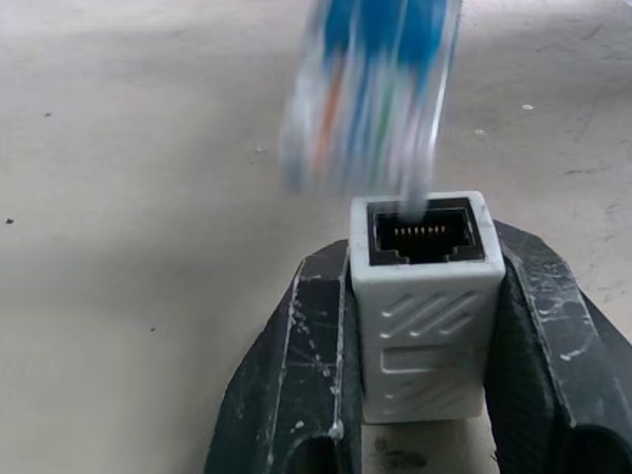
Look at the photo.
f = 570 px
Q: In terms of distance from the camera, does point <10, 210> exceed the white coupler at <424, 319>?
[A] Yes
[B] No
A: A
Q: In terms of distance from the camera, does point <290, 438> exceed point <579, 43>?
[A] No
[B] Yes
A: A
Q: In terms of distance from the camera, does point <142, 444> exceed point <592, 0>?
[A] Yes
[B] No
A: B
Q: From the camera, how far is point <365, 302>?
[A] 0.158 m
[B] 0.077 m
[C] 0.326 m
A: B
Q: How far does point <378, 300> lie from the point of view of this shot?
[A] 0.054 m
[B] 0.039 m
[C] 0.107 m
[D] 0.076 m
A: D
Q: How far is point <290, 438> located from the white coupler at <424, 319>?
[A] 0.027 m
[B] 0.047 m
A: A
